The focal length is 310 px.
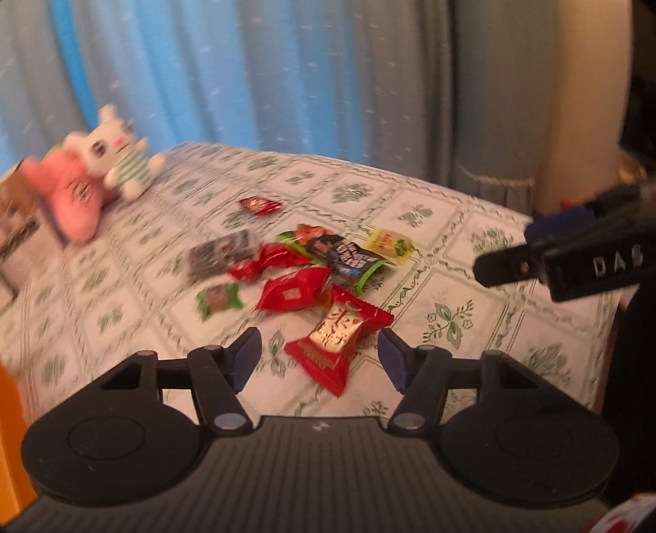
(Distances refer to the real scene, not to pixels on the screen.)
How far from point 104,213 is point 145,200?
10.9 centimetres

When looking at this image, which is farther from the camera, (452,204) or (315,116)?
(315,116)

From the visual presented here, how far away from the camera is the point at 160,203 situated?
17.20 inches

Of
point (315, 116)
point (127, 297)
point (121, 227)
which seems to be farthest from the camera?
point (315, 116)

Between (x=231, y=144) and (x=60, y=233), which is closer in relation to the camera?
(x=60, y=233)

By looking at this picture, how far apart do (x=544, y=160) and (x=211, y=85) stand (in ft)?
4.29

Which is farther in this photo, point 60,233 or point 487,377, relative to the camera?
point 60,233

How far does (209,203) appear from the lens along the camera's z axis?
403mm

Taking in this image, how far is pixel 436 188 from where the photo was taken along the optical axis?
1.123ft

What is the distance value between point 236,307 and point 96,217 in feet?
1.23

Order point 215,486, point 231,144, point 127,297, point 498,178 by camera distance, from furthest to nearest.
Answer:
point 498,178
point 231,144
point 127,297
point 215,486

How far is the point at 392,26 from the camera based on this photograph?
2.614 feet

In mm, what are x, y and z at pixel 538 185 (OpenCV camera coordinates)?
(980, -331, 1085)

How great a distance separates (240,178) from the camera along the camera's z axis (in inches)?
17.25

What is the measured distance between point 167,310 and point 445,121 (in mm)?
1199

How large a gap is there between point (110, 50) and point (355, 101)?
0.82 meters

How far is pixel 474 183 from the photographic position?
3.561 ft

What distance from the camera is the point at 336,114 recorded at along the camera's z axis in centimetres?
98.2

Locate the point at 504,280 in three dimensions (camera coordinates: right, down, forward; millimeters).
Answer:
(93, 11, 135)

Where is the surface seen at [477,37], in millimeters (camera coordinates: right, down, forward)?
(541, -759, 733)

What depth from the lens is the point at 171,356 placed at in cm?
22.9

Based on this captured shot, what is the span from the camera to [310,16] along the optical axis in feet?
2.32

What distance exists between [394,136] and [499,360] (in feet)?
3.74
